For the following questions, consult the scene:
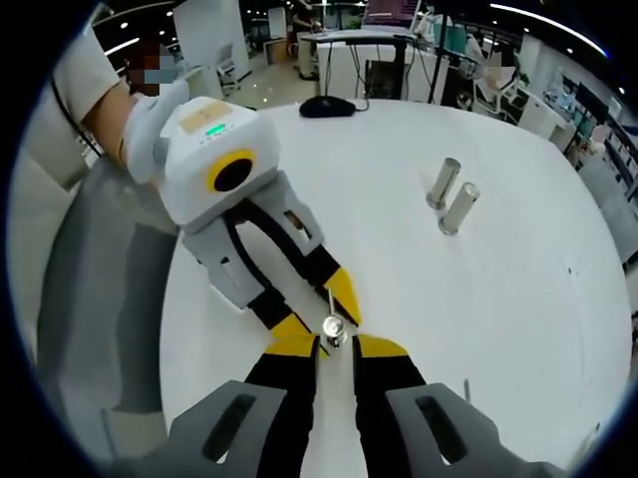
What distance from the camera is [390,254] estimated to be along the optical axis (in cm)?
20.4

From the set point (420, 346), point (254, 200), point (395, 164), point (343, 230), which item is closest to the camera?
point (254, 200)

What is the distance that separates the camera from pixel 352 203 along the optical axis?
0.24 m

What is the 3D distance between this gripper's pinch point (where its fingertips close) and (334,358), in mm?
46

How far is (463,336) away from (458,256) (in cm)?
8.6

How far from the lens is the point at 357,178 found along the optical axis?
261 millimetres

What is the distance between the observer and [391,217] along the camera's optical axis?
0.746 ft

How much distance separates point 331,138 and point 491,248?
11.23 inches

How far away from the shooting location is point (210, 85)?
82.71 inches

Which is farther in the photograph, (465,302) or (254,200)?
(465,302)

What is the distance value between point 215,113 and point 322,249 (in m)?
0.11

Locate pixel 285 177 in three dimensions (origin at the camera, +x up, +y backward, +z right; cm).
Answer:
(4.8, -14.6, -3.2)

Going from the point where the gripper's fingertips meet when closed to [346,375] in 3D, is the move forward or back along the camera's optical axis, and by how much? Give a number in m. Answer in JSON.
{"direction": "forward", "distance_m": 0.023}

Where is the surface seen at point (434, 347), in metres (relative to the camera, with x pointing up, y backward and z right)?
(-0.092, -0.155, 0.092)

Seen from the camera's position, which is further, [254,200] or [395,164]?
[395,164]

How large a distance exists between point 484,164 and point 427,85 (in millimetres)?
1726

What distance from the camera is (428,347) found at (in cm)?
15.5

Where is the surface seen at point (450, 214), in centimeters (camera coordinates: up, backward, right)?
(3.1, -19.8, 12.8)

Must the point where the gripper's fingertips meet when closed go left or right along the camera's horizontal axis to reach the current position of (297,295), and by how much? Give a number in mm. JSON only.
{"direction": "left", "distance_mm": 33}

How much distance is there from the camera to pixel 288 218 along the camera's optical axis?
0.15 m

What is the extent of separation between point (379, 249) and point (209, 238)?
15.4cm

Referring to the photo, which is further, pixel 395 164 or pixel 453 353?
pixel 395 164

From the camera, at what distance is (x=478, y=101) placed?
131.2 centimetres

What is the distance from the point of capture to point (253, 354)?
0.524 feet

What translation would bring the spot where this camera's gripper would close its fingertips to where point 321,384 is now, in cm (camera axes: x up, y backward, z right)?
(-5.4, -2.0, -1.1)

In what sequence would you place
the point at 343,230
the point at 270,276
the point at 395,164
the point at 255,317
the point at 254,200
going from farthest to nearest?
1. the point at 395,164
2. the point at 343,230
3. the point at 270,276
4. the point at 255,317
5. the point at 254,200

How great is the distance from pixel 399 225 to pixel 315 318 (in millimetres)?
130
